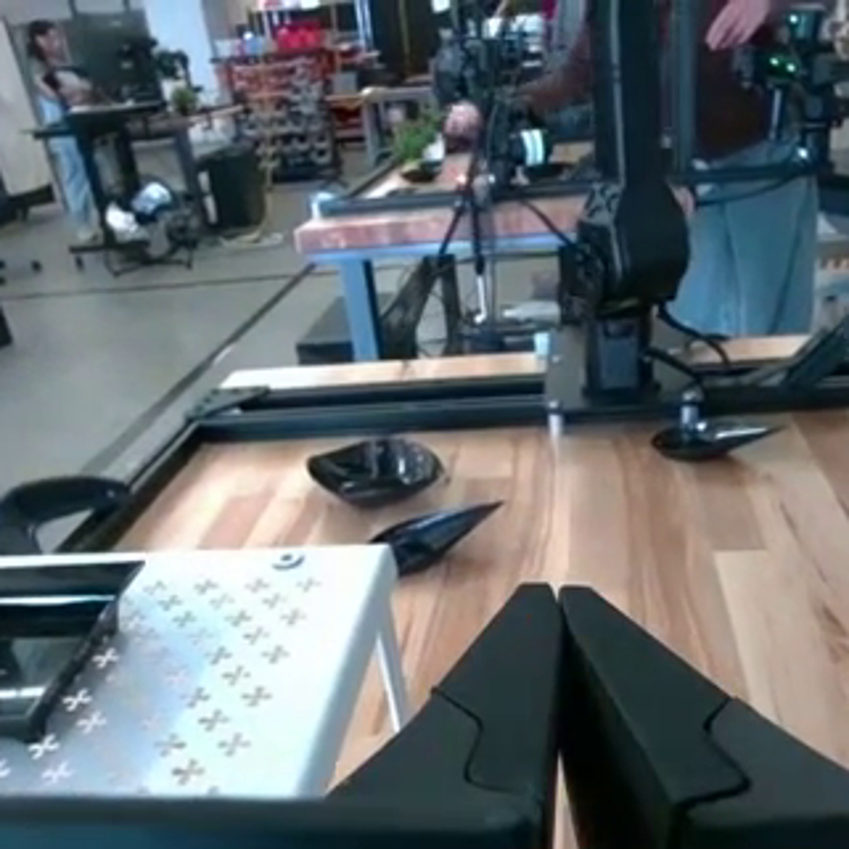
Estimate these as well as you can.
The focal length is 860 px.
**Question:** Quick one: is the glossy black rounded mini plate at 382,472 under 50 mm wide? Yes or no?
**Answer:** no

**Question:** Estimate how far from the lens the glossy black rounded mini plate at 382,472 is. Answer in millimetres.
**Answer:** 653

